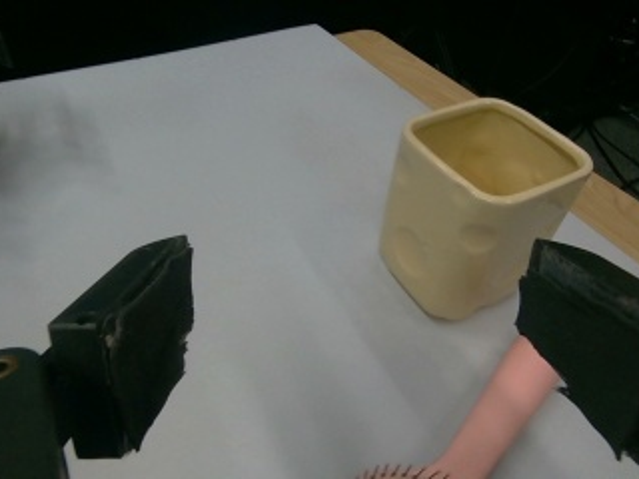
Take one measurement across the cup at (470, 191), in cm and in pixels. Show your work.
Actual size ≈ 12.8 cm
Edges: (406, 290), (524, 112)
Size in pixels = √((524 - 406)² + (290 - 112)²) = 214 px
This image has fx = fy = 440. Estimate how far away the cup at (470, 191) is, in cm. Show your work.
Distance from the camera = focal length · actual size / size in pixels = 440 · 12.8 / 214 = 26.3 cm
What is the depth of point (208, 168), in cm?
38.4
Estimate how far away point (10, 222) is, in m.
0.332
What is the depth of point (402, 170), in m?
0.246
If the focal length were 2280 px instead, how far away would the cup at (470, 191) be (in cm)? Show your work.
Distance from the camera = focal length · actual size / size in pixels = 2280 · 12.8 / 214 = 136.4 cm
